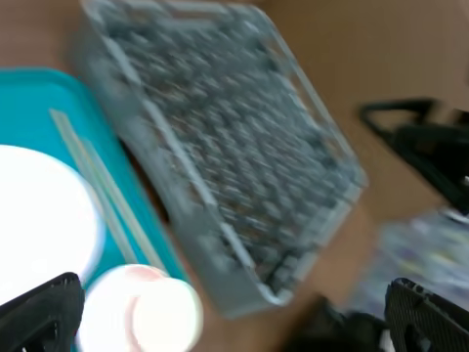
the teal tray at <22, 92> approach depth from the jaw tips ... 34.2 centimeters
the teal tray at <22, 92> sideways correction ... Left by 27.6 centimeters
